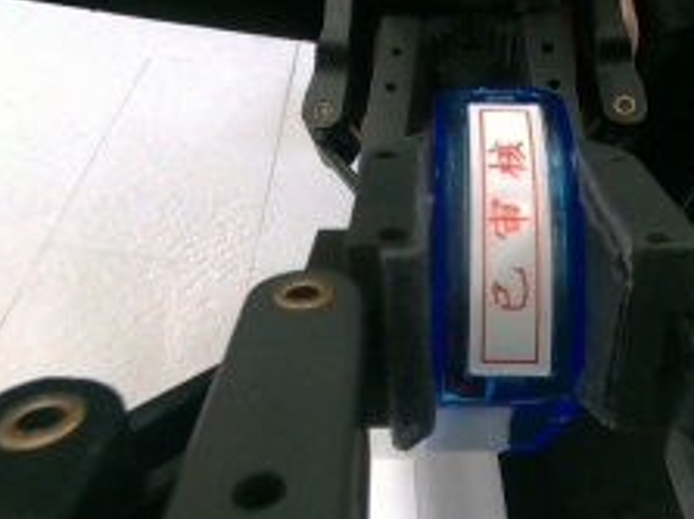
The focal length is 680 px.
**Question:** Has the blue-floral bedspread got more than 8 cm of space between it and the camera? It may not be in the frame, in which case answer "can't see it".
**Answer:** can't see it

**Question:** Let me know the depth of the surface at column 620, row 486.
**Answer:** 26.1 cm.

